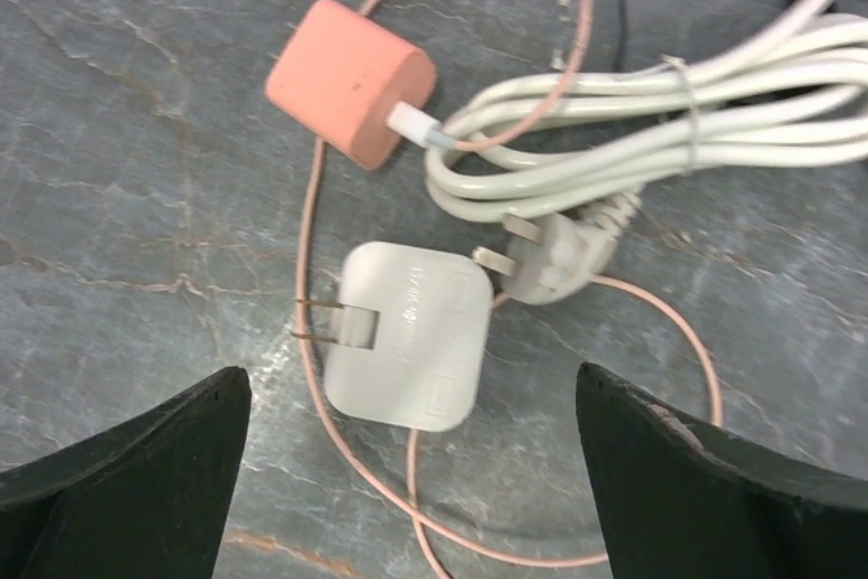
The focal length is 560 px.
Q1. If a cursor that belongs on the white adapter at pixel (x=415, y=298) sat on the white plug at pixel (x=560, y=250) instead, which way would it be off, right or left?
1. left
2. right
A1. 2

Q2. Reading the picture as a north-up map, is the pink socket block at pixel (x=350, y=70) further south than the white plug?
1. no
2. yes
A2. 1

